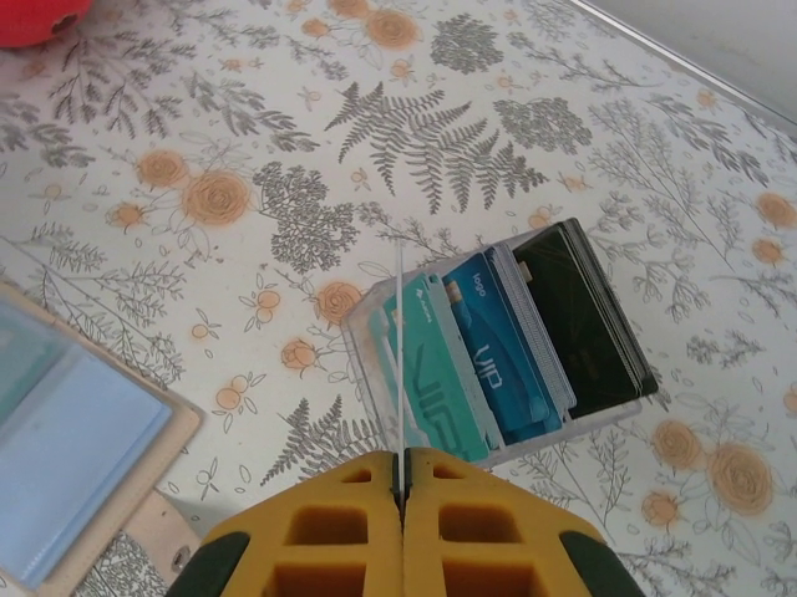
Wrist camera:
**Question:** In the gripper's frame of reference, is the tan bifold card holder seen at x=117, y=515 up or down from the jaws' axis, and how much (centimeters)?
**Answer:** 13.2 cm down

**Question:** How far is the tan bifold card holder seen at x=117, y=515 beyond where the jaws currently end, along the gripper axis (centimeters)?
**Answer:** around 10.0 cm

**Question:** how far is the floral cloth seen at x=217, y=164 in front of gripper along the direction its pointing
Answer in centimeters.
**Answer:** around 25.7 cm

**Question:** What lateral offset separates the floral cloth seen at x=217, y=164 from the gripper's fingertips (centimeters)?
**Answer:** 12.0 cm left

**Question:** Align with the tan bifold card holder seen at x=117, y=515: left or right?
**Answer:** left

